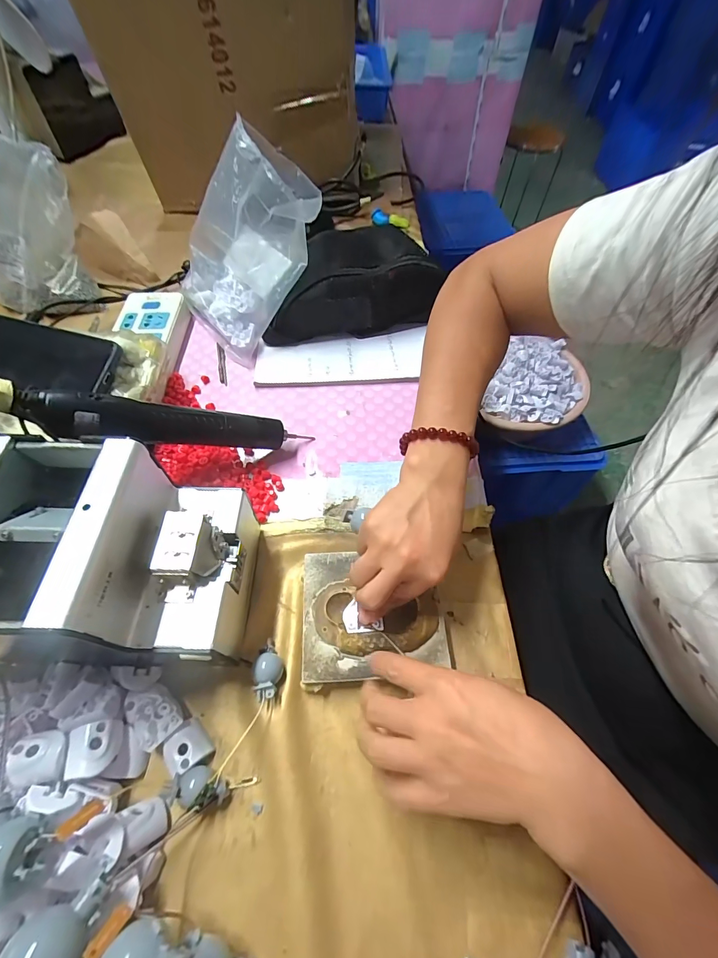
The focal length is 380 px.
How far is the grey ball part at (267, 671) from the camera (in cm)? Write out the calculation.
Endpoints: (277, 653), (256, 696)
Real span ≈ 3.8 cm
Apparent span = sqrt((277 - 256)^2 + (696 - 653)^2) = 48 px
Distance = focal length * real span / apparent span = 380 * 3.8 / 48 = 30.1 cm
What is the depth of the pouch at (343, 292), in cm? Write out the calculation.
Endpoints: (263, 339), (446, 273)
Real span ≈ 26.2 cm
Apparent span = sqrt((446 - 263)^2 + (339 - 273)^2) = 195 px
Distance = focal length * real span / apparent span = 380 * 26.2 / 195 = 51.1 cm
